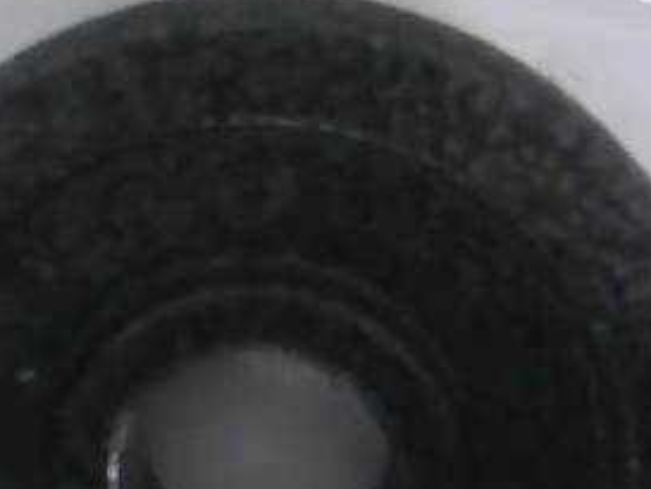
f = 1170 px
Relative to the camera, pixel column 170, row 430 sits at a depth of 113 mm.
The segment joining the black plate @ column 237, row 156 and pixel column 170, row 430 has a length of 29 mm.
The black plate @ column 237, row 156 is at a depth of 100 mm.
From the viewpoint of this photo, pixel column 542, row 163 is 100 mm away.
